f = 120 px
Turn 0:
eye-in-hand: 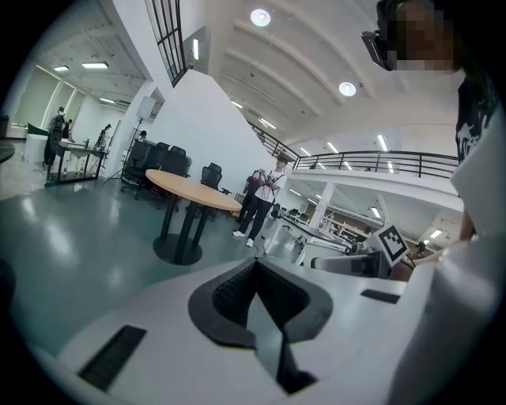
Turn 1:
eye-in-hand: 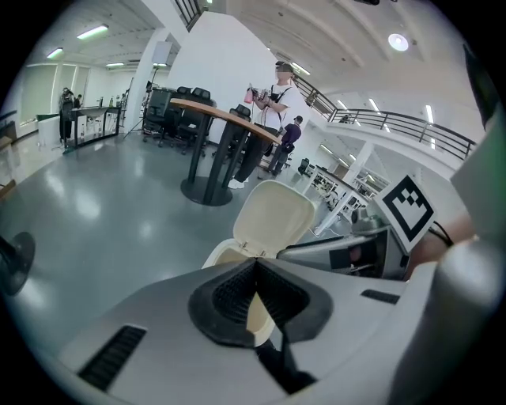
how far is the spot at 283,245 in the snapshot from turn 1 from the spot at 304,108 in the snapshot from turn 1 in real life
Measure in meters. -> 3.76
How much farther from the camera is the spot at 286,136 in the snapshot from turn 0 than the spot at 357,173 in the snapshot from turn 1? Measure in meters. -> 4.47
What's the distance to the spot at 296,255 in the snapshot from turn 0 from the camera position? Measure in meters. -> 2.55
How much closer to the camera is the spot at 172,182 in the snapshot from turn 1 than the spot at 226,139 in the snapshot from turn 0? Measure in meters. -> 1.90
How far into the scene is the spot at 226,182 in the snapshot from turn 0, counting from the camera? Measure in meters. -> 3.22
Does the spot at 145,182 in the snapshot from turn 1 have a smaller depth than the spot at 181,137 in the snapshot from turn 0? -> Yes
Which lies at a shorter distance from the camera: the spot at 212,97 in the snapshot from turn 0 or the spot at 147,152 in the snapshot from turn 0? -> spot at 147,152 in the snapshot from turn 0
